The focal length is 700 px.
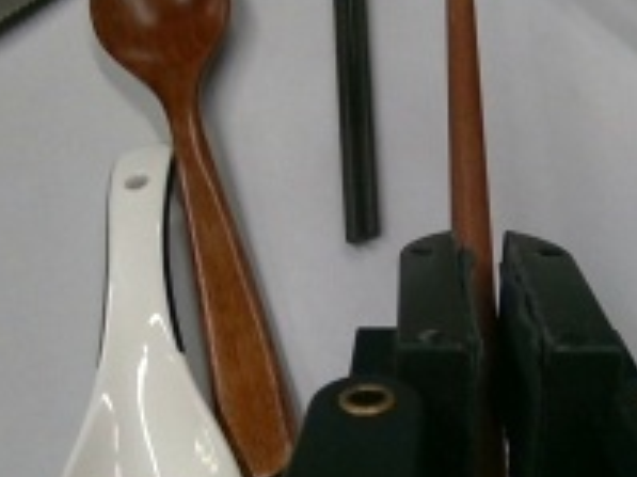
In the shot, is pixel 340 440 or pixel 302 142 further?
pixel 302 142

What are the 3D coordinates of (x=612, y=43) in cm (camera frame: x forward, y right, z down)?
(19.6, 8.7, -5.8)

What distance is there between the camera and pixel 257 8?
0.743ft

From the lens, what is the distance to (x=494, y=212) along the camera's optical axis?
17.2 cm

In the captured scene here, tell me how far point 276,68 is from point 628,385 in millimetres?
164

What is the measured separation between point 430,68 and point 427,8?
26mm

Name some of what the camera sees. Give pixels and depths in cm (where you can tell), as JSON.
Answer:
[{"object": "black chopstick", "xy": [350, 46], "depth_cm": 20.7}, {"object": "brown chopstick", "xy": [462, 62]}]

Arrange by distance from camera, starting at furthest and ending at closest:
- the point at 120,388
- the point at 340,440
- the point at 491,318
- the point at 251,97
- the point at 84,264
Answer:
the point at 251,97
the point at 84,264
the point at 120,388
the point at 491,318
the point at 340,440

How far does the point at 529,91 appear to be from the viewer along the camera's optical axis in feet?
0.627

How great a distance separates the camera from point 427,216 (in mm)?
175

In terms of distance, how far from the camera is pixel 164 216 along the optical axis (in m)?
0.173

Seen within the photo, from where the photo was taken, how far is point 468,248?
94 millimetres

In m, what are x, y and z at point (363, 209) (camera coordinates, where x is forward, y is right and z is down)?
(0.176, 0.012, -0.007)

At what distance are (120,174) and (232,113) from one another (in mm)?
37

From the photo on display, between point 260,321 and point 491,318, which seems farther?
point 260,321

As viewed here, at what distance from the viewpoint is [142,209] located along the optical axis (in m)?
0.175

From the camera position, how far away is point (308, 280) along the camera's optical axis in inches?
6.72

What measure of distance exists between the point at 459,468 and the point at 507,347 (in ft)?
0.060
